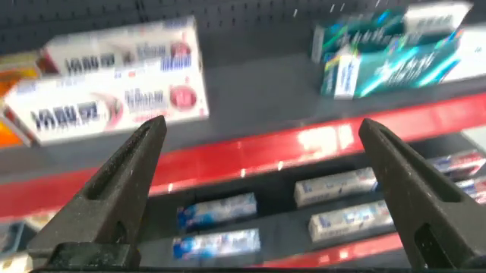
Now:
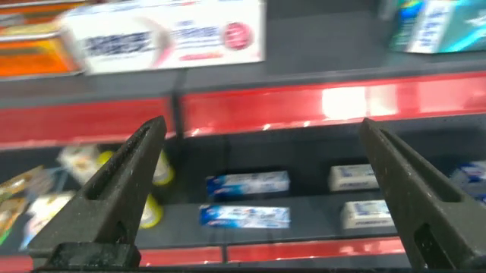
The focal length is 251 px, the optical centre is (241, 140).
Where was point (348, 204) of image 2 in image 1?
[313, 217]
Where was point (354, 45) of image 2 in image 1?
[289, 90]
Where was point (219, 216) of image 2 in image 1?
[192, 247]
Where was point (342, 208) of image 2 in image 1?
[308, 223]
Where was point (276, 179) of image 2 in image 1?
[244, 202]
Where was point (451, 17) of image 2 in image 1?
[360, 68]
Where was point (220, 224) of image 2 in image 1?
[195, 255]
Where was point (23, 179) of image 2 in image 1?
out of view
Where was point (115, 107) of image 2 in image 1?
[70, 175]
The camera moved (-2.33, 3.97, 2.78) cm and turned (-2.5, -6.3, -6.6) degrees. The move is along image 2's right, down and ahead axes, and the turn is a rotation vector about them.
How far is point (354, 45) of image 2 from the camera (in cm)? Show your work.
Same point in image 1: (289, 90)
Lens distortion: small
With the camera's turn undone = (289, 90) rotated by (2.5, 6.3, 6.6) degrees = (325, 85)
Disparity in y = 85 − 45 = 40 px
Pixels from centre = 85 − 140 = -55 px
Depth = (focal length × move down − pixels from centre × move ahead) ÷ disparity = (251 × 3.97 − (-55) × 2.78) ÷ 40 = (996.47 − (-152.9)) ÷ 40 = 1149.37 ÷ 40 = 28.7 cm
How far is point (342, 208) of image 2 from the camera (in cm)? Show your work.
Same point in image 1: (308, 223)
Lens distortion: small
With the camera's turn undone = (308, 223) rotated by (2.5, 6.3, 6.6) degrees = (328, 222)
Disparity in x = 328 − 342 = -14 px
Pixels from centre = 328 − 241 = 87 px
Depth = (focal length × move right − pixels from centre × move ahead) ÷ disparity = (251 × (-2.33) − 87 × 2.78) ÷ (-14) = (-584.83 − 241.86) ÷ (-14) = -826.69 ÷ (-14) = 59.0 cm
